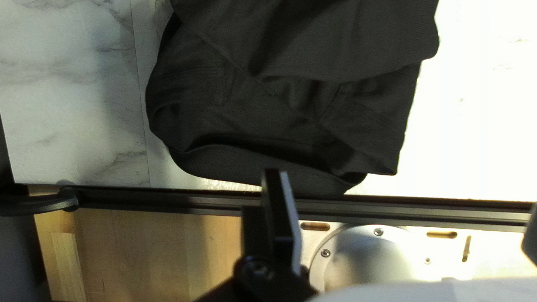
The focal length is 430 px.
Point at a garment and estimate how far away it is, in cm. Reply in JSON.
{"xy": [300, 39], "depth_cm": 33.2}
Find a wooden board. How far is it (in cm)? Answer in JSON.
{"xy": [128, 258], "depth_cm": 50.6}
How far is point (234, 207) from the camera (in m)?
0.433
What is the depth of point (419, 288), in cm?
7.6
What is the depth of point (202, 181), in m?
0.442
